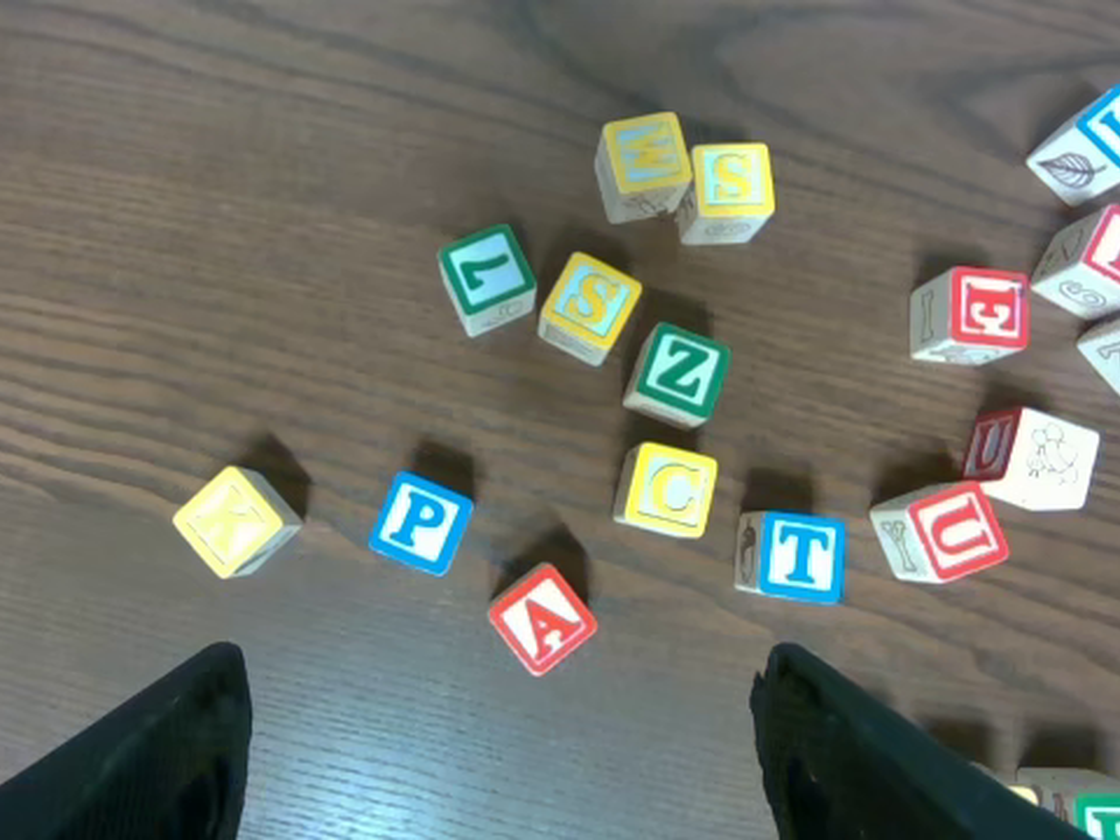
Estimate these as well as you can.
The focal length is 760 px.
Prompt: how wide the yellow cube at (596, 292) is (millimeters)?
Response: I'd say 29mm.

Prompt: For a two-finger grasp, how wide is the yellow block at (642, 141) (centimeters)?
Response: Just about 2.9cm.

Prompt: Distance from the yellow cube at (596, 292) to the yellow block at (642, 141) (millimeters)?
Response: I'd say 65mm.

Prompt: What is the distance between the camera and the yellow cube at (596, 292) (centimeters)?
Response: It's about 29.0cm away.

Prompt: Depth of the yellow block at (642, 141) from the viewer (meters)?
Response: The yellow block at (642, 141) sits about 0.299m away.

